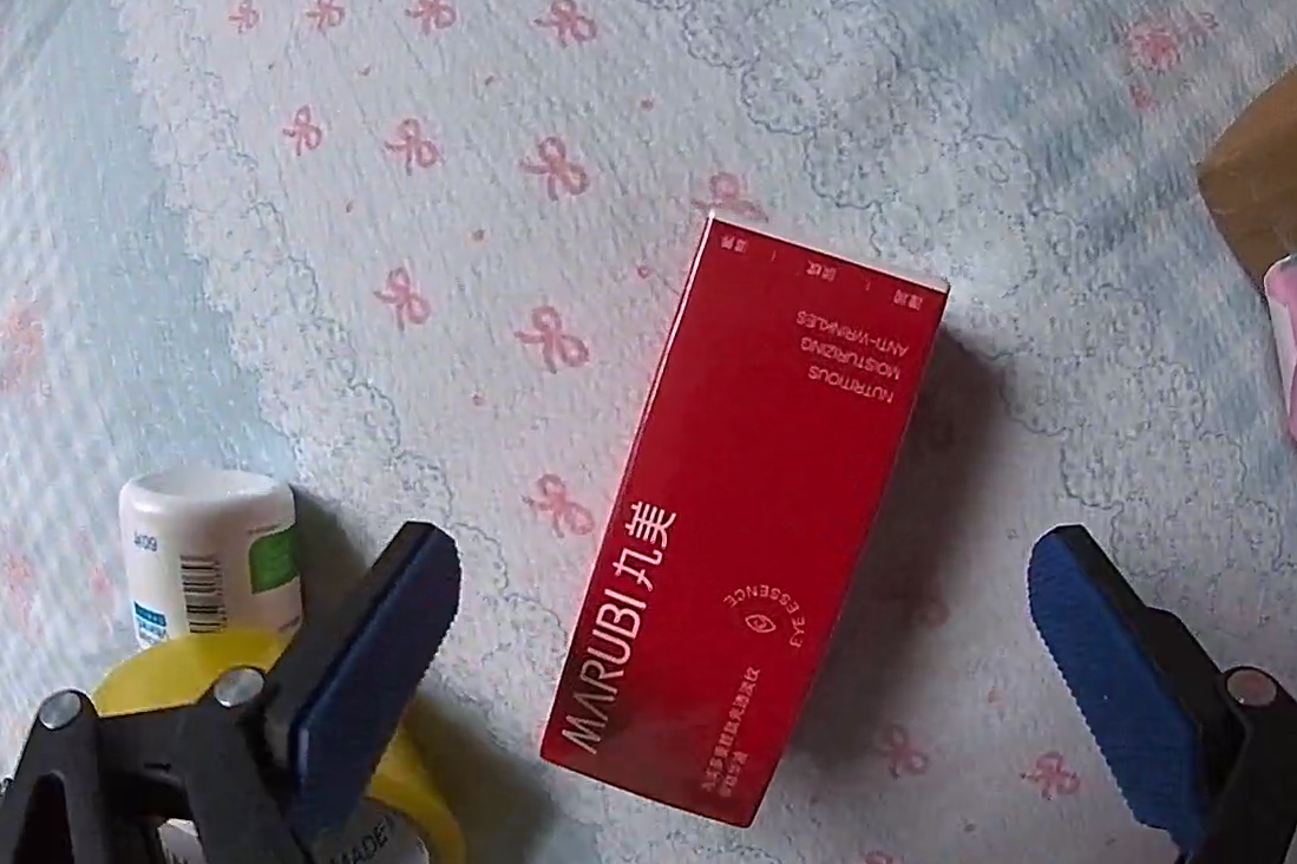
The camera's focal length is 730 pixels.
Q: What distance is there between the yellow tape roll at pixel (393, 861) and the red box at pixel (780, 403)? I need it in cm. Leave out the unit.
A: 14.5
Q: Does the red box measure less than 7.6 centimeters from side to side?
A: Yes
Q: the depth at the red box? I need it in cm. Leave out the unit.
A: 11.4
